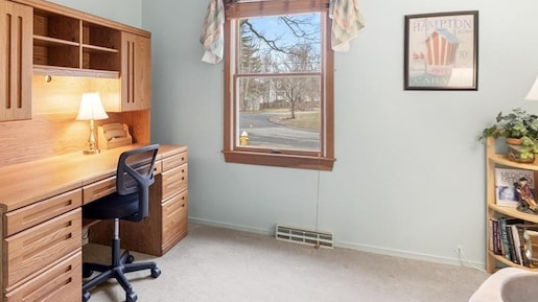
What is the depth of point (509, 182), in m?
2.465
